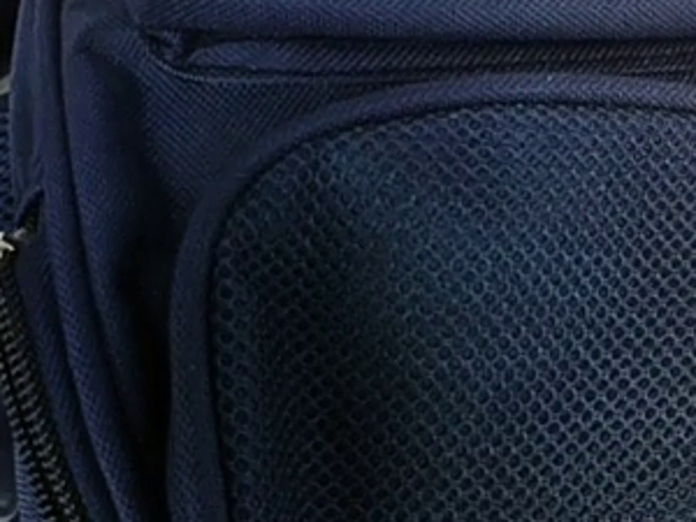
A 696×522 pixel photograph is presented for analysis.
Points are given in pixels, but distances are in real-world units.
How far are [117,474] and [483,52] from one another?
8.6 centimetres

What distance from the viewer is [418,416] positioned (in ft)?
0.330

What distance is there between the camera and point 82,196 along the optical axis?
0.114 metres

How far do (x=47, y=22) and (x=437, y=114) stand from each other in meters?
0.069

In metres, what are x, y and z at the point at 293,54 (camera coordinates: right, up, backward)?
(-0.008, 0.033, -0.123)

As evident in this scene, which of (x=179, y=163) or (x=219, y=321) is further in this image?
(x=179, y=163)

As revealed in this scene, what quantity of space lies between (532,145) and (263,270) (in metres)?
0.041

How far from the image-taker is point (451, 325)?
4.08 inches

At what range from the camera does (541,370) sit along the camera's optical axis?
0.102 meters

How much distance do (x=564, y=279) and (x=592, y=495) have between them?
0.094ft

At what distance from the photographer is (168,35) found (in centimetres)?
12.4

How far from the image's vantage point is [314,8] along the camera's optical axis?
12.2cm

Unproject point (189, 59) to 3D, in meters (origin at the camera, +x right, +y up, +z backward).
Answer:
(-0.025, 0.033, -0.124)

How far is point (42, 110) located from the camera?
120 millimetres

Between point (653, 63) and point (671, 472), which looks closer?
point (671, 472)

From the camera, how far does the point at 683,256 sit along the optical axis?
10.6 centimetres

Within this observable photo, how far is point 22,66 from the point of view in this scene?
0.131 meters

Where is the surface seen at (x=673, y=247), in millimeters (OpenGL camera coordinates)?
(46, 2, -106)

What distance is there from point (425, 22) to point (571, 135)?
31 mm

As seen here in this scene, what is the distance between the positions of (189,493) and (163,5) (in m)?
0.076
